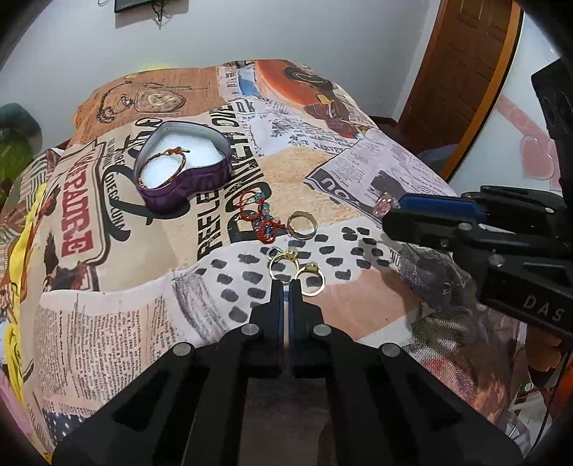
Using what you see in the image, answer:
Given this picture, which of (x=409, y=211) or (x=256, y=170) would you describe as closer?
(x=409, y=211)

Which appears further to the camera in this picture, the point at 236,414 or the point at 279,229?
the point at 279,229

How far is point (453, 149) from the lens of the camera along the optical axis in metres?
1.181

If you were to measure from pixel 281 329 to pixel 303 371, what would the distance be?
22 millimetres

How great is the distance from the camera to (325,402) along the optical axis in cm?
8.0

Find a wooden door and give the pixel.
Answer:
(466, 72)

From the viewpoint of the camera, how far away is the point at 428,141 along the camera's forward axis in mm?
1562

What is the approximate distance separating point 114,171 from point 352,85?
6.033 feet

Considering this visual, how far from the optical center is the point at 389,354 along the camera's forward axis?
6.2cm

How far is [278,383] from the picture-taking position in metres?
0.089

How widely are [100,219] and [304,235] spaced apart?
0.205 metres

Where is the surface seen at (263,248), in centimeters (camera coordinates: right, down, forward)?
(-1.6, 1.1, 14.7)

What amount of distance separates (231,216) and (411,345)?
151 mm

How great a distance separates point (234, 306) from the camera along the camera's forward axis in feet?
0.384

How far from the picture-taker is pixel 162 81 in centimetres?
44.8

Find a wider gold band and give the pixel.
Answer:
(303, 225)

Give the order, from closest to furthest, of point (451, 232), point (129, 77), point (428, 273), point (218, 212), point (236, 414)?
point (236, 414) → point (451, 232) → point (428, 273) → point (218, 212) → point (129, 77)

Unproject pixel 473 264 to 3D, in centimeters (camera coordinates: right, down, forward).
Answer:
(7.1, 1.3, 6.1)

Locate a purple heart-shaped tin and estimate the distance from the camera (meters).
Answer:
(184, 163), 0.177 meters

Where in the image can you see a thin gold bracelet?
(163, 167)

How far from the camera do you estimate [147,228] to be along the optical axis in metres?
0.176
